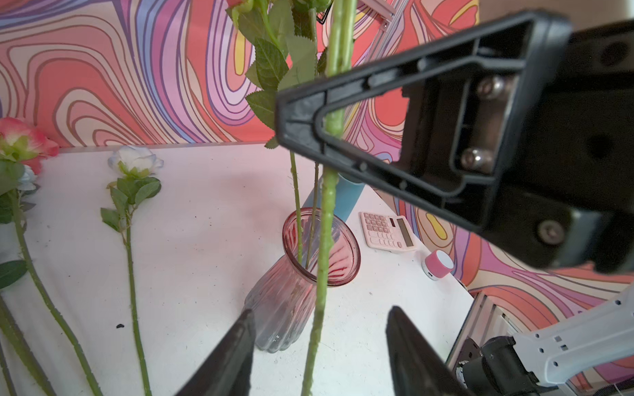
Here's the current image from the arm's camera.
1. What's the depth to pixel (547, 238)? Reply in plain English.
In this image, the depth of pixel (547, 238) is roughly 7.2 cm.
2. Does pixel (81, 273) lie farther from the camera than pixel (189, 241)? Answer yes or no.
No.
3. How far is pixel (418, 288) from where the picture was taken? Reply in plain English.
The z-distance from the camera to pixel (418, 288) is 58.9 cm.
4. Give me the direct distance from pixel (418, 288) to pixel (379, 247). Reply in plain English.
The 3D distance between pixel (418, 288) and pixel (379, 247) comes to 13.2 cm.
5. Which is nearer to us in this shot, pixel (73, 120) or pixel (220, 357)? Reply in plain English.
The nearer to the camera, of pixel (73, 120) and pixel (220, 357), is pixel (220, 357).
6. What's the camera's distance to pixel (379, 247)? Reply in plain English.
From the look of it, pixel (379, 247) is 61.6 cm from the camera.
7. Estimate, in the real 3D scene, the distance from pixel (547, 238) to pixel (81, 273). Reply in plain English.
Going straight from pixel (547, 238) to pixel (81, 273) covers 48.9 cm.
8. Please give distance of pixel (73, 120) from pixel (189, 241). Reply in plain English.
The distance from pixel (73, 120) to pixel (189, 241) is 32.4 cm.
